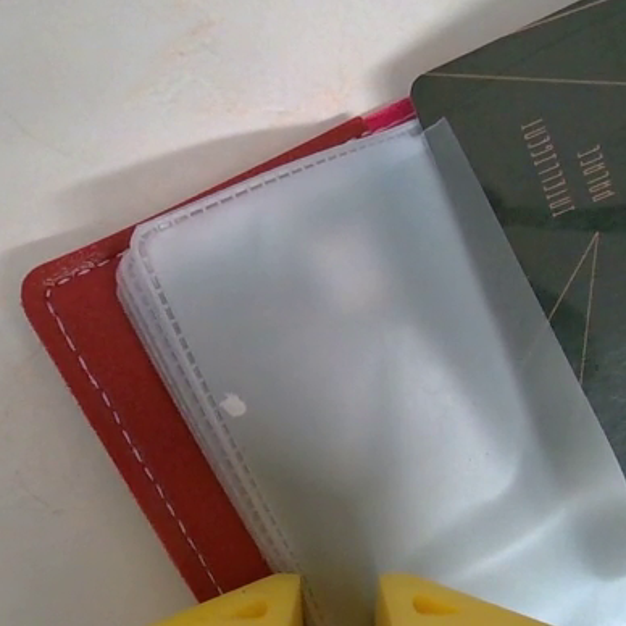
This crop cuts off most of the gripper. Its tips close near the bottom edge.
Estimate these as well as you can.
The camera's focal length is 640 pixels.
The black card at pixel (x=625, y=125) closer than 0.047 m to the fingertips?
No
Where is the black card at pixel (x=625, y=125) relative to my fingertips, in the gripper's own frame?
0.041 m to the right; 0.064 m up; 0.029 m forward
